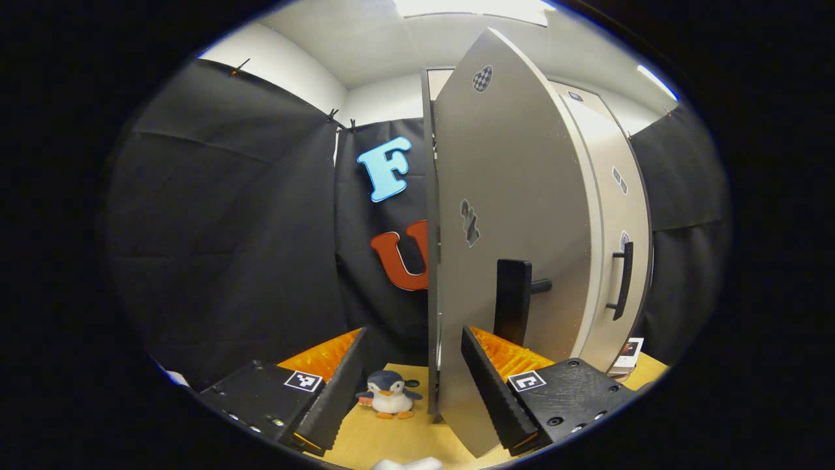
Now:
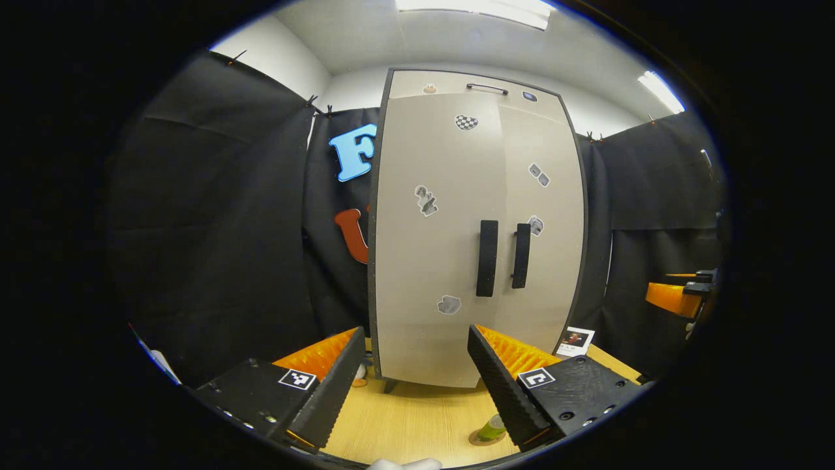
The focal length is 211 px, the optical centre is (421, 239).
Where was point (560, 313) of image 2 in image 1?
[627, 324]
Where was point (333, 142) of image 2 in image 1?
[361, 159]
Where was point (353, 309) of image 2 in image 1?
[398, 340]
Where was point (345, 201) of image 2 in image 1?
[381, 223]
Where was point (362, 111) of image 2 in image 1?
[388, 124]
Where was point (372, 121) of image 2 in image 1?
[401, 134]
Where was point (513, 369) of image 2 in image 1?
on the gripper
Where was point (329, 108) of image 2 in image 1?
[352, 122]
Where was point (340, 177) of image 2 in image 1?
[374, 197]
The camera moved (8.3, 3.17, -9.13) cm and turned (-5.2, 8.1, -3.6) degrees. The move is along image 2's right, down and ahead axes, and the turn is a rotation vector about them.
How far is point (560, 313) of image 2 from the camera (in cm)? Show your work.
In image 1: (627, 324)
Lens distortion: too large to triangulate
Depth by eye ≈ 45.8 cm
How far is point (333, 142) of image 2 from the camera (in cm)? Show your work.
In image 1: (361, 159)
Lens distortion: too large to triangulate
Depth by eye ≈ 103.9 cm
